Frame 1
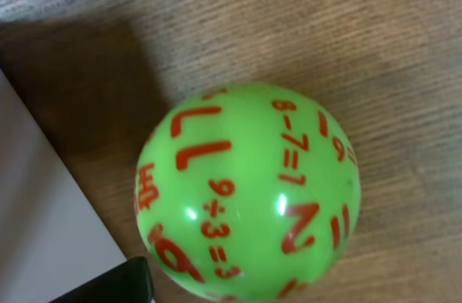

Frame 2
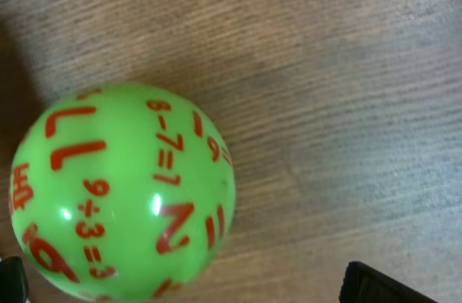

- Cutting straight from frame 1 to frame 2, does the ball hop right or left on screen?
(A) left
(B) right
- A
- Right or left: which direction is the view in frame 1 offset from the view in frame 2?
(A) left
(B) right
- A
